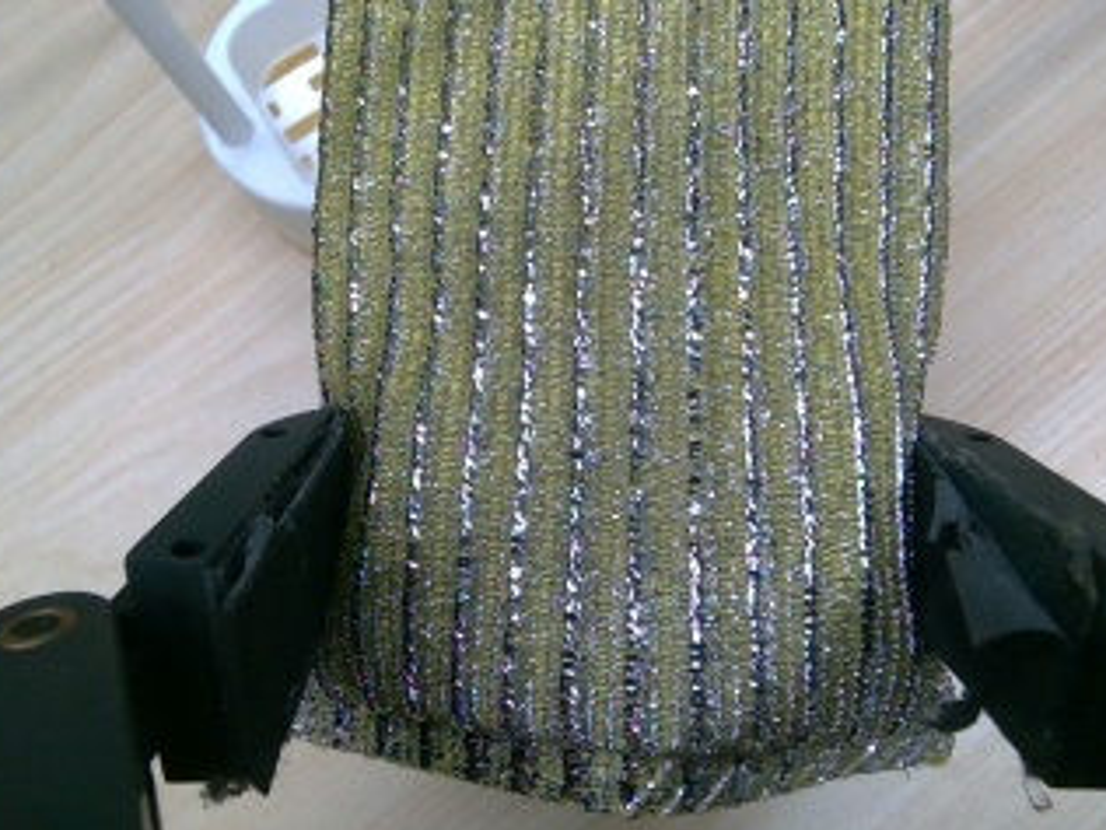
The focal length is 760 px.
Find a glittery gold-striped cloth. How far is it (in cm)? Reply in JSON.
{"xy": [635, 187], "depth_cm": 8.6}
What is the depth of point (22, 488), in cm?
17.4
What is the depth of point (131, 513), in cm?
16.9
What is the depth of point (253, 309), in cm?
17.8
